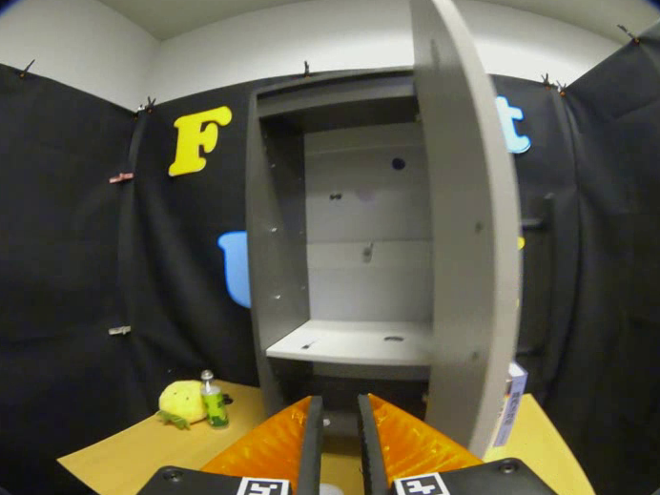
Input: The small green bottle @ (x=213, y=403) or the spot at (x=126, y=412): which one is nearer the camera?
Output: the small green bottle @ (x=213, y=403)
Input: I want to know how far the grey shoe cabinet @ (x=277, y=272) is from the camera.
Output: 62.1 cm
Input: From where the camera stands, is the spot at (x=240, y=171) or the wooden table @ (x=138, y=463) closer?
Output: the wooden table @ (x=138, y=463)
